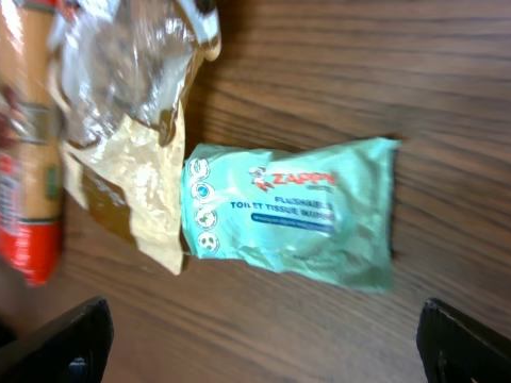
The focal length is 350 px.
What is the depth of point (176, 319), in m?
0.281
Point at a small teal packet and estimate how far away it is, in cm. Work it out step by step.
Pixel: (289, 212)
Endpoints: (182, 204), (390, 215)
Size in the image = √((390 − 182)² + (215 − 204)²) = 208 px
Actual size ≈ 11.8 cm
Depth = focal length × actual size ÷ size in the image = 350 × 11.8 ÷ 208 = 19.9 cm
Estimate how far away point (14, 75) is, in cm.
26.9
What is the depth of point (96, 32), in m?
0.221
